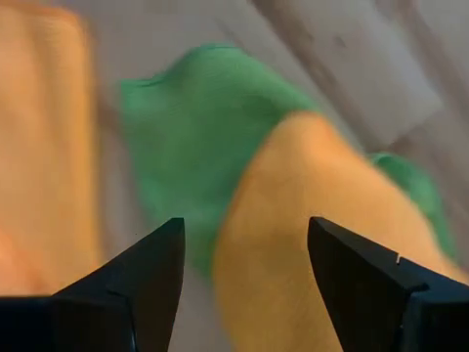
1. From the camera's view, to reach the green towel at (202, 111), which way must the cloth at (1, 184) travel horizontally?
right
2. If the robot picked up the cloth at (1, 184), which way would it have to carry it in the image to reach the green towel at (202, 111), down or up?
up
